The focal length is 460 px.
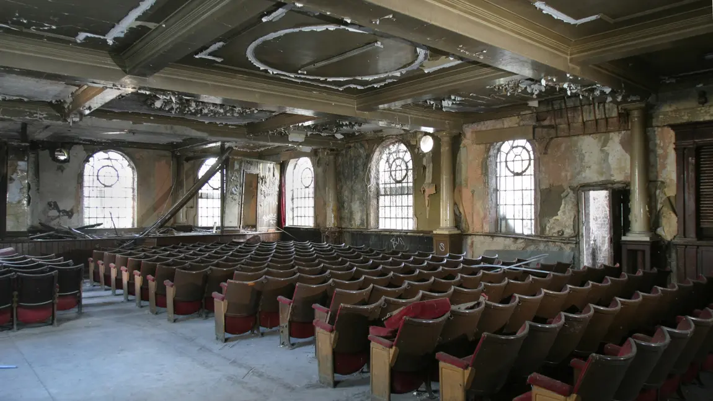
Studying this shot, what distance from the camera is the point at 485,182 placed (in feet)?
33.8

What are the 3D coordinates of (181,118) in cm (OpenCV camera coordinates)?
(-386, -180, 1015)

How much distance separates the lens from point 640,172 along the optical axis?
7.58 meters

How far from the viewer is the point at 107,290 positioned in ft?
28.7

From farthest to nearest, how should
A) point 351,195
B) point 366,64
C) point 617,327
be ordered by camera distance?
point 351,195, point 366,64, point 617,327

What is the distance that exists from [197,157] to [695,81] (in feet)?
42.8

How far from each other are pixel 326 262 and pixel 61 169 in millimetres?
10324

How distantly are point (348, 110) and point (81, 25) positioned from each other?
174 inches

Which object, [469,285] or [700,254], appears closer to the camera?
[469,285]

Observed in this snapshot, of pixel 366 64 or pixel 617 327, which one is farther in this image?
pixel 366 64

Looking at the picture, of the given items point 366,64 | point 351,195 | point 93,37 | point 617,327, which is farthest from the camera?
point 351,195

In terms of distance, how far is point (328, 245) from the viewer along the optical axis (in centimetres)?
1006

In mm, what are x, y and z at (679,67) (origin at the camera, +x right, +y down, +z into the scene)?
(4824, -1975, 6875)

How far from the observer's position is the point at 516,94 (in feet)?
27.2

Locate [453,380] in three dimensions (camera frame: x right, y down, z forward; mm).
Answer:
(638, 1180, 3029)

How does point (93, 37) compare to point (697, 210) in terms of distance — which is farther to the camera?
point (697, 210)

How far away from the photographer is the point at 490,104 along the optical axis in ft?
30.0

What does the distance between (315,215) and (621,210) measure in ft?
29.4

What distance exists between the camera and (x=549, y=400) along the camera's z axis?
2623mm

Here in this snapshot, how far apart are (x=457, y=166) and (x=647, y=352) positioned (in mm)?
8232

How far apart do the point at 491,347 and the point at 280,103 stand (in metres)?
5.58

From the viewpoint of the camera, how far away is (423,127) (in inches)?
383

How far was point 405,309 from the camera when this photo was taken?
11.8ft
